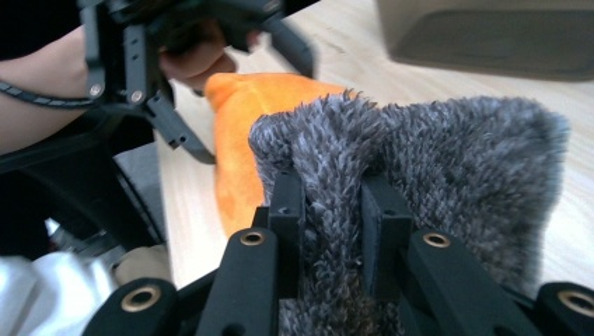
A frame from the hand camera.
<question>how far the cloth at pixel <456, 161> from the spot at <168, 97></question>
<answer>about 15 centimetres</answer>
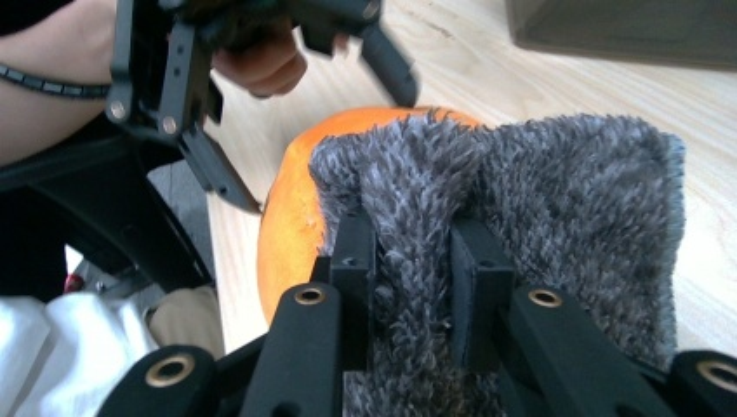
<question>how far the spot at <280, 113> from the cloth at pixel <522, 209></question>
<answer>about 31 centimetres</answer>
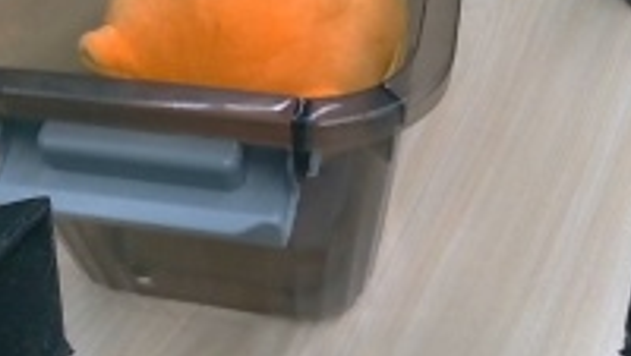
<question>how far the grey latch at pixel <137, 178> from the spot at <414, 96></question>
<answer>about 8 centimetres</answer>
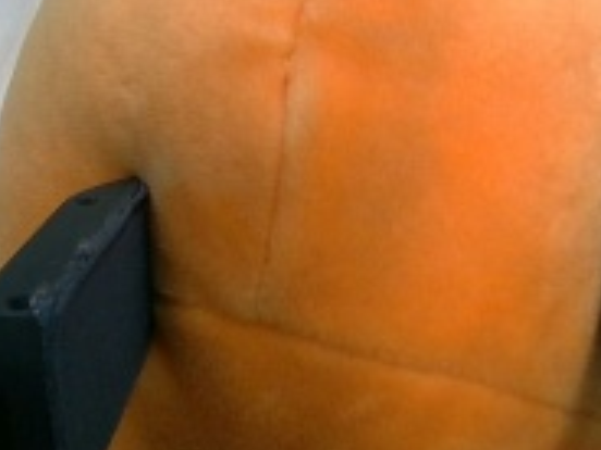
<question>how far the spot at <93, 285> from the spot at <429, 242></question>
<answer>about 4 centimetres</answer>
